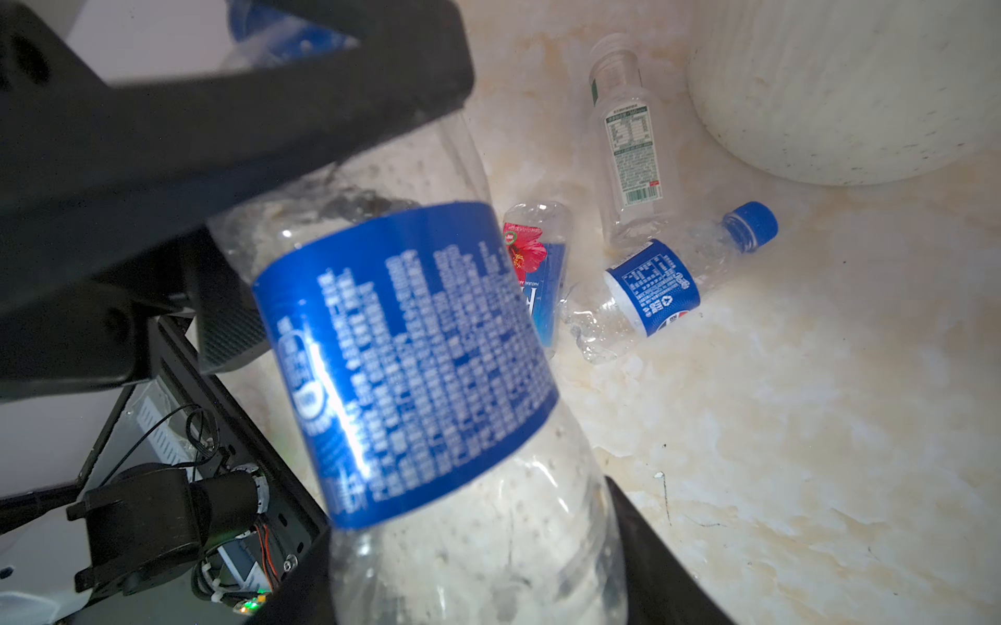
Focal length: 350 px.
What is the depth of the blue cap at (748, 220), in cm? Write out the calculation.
Actual span ≈ 2.9 cm
Opposite edges: (739, 207), (765, 243)
Apparent span = sqrt((765 - 739)^2 + (243 - 207)^2) = 44 px
Distance from the camera = focal length * actual span / apparent span = 350 * 2.9 / 44 = 23.1 cm
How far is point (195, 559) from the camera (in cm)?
30.0
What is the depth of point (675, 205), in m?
0.247
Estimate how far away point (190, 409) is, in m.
0.467
